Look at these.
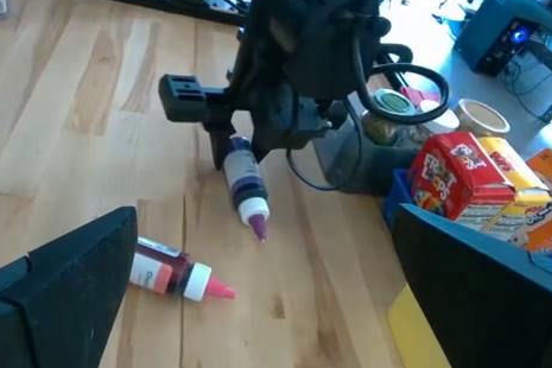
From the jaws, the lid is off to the right as seen in the photo.
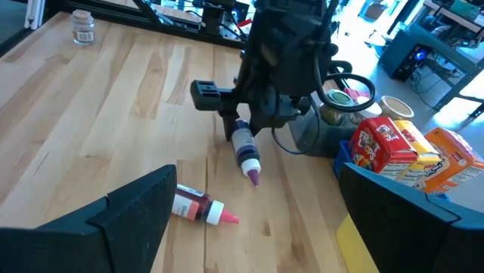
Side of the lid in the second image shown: right.
